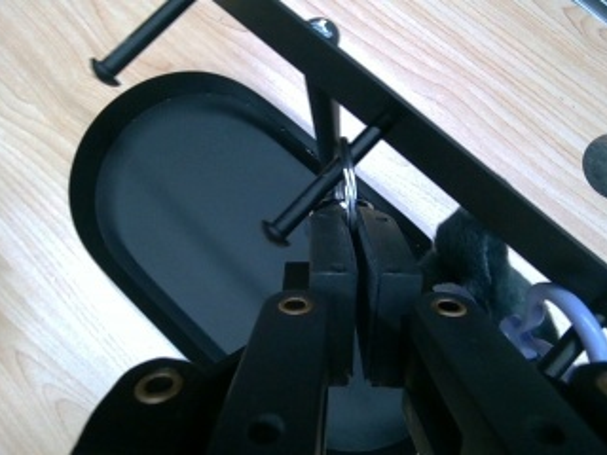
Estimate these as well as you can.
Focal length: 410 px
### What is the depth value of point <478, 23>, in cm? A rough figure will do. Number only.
30

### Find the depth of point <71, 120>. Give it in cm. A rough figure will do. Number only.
32

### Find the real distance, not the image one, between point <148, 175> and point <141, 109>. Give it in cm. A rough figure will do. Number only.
5

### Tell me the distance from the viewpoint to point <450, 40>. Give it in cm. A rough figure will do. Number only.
30

